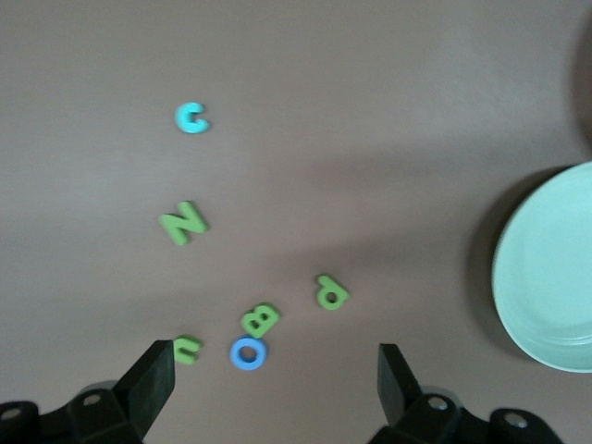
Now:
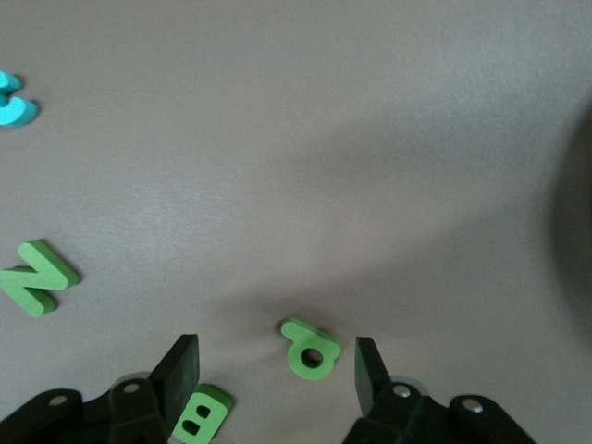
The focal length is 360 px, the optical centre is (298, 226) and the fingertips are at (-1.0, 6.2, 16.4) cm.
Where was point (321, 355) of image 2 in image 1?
[337, 296]
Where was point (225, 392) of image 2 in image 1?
[276, 308]
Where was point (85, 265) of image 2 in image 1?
[212, 220]
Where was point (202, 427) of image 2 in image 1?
[261, 325]
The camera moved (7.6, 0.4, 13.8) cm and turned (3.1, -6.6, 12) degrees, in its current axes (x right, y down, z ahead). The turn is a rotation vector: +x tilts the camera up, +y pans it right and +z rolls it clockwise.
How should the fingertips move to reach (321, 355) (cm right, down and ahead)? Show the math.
Same point in image 1: (337, 296)
Lens distortion: small
Without the rotation = (337, 296) rotated by (-3.1, 6.6, -12) degrees = (396, 304)
Shift in x = 396 - 321 = 75 px
Pixels from centre = 396 - 298 = 98 px
Depth = (focal length * move right - pixels from centre * move ahead) / shift = (360 * 7.6 - 98 * 13.8) / 75 = (2736 - 1352.4) / 75 = 1383.6 / 75 = 18.4 cm
Right of the camera = (x - centre x) * depth / focal length = (321 - 298) * 18.4 / 360 = 1.2 cm
Down from the camera = (y - centre y) * depth / focal length = (355 - 226) * 18.4 / 360 = 6.6 cm
From the fingertips = (right, down, depth) - fingertips = (1.2, 6.6, 18.4) - (-1.0, 6.2, 16.4) = (2.2, 0.4, 2.0) cm
Between the fingers? no
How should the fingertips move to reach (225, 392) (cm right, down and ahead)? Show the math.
Same point in image 1: (276, 308)
Lens distortion: small
Without the rotation = (276, 308) rotated by (-3.1, 6.6, -12) degrees = (337, 327)
Shift in x = 337 - 225 = 112 px
Pixels from centre = 337 - 298 = 39 px
Depth = (focal length * move right - pixels from centre * move ahead) / shift = (360 * 7.6 - 39 * 13.8) / 112 = (2736 - 538.2) / 112 = 2197.8 / 112 = 19.6 cm
Right of the camera: about -4.0 cm
Down from the camera: about 9.2 cm
From the fingertips = (right, down, depth) - fingertips = (-4.0, 9.2, 19.6) - (-1.0, 6.2, 16.4) = (-3.0, 3.0, 3.2) cm
Between the fingers? no
